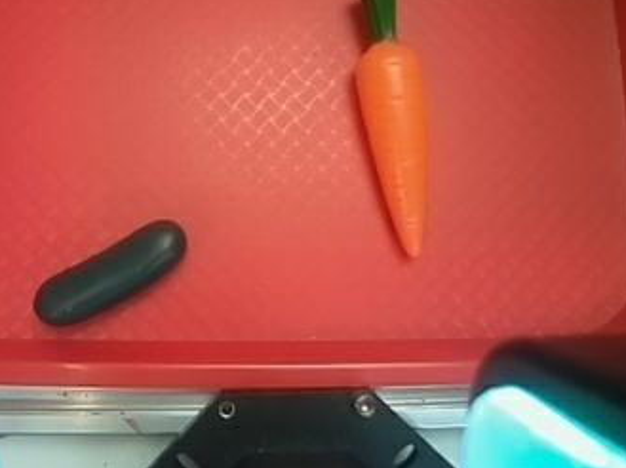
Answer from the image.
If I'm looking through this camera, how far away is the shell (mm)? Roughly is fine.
There isn't a shell in this view.

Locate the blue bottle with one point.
I can't find the blue bottle in this picture.

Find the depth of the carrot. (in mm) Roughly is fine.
About 293 mm

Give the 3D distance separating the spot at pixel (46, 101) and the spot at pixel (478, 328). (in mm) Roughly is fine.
About 235 mm

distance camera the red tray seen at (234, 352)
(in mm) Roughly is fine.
About 291 mm

